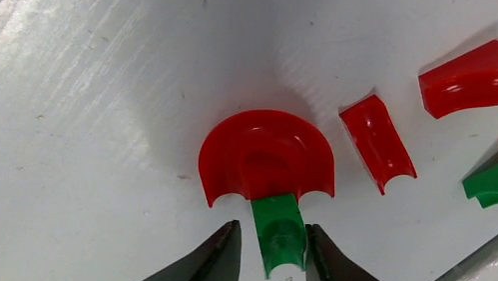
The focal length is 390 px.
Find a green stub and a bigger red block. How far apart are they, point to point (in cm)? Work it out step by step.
Green stub: at (279, 231), depth ≈ 13.1 cm
Bigger red block: at (473, 78), depth ≈ 13.9 cm
Offset in the image plane ≈ 8.7 cm
Depth offset = 13.9 - 13.1 = 0.8 cm
Total distance = √(offset in the image plane² + depth offset²) = √(8.7² + 0.8²) = 8.7 cm
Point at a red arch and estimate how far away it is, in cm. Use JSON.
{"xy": [264, 151], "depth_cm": 13.5}
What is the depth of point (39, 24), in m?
0.109
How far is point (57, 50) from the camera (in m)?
0.114
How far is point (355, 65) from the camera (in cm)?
13.8
